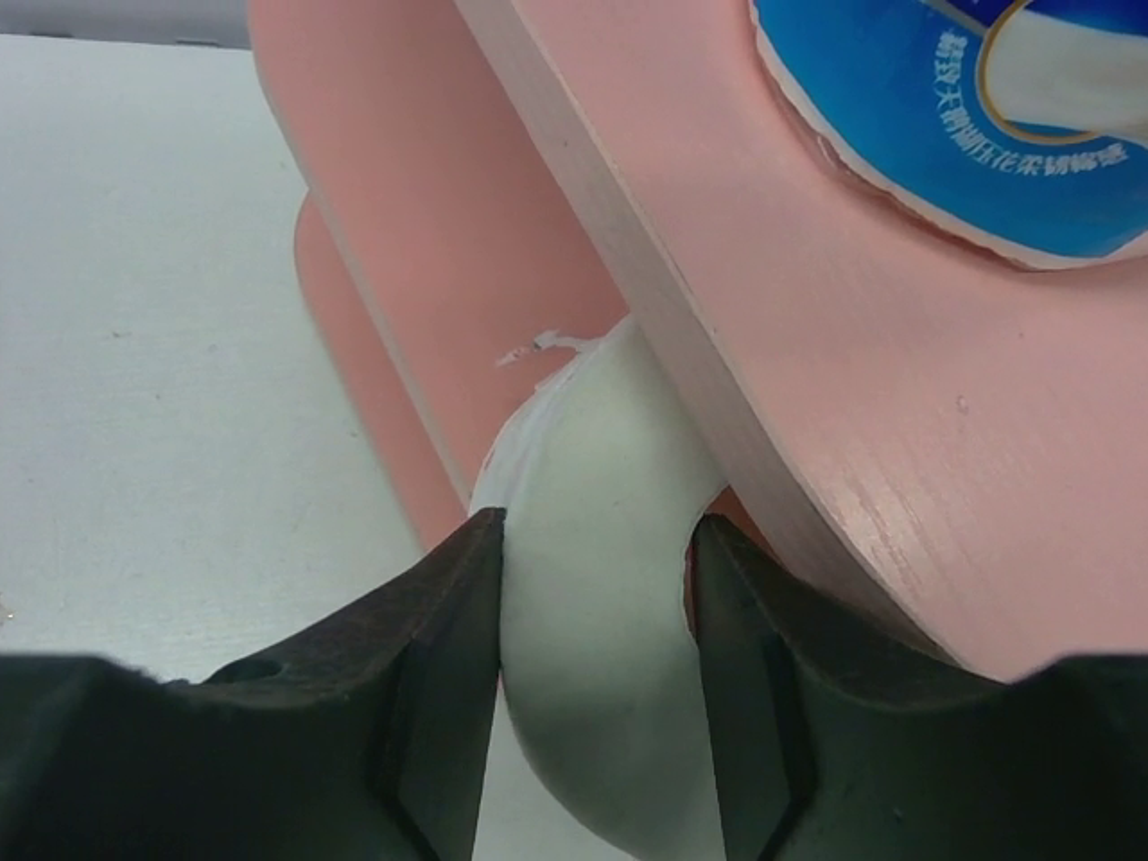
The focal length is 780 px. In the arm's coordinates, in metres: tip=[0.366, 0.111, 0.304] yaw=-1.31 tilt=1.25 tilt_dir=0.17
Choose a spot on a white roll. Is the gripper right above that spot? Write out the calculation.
White roll: at (601, 474)
Going straight down, the gripper lands at: (599, 524)
Gap right in the image ≈ -0.005 m
Gap up in the image ≈ 0.003 m
Image right, in the arm's axes = (cos(yaw), sin(yaw)) = (cos(-1.31), sin(-1.31)) = (0.258, -0.966)
Image up, in the arm's axes = (-sin(yaw), cos(yaw)) = (0.966, 0.258)
Move = gap right × image right + gap up × image up = -0.005 × (0.258, -0.966) + 0.003 × (0.966, 0.258) = (0.002, 0.006) m
New position = tip + move = (0.366, 0.111) + (0.002, 0.006) = (0.368, 0.117) m
Length of the move = √(0.002² + 0.006²) = 0.006 m
Lined up (within 0.02 m)? 0.006 < 0.02, so yes
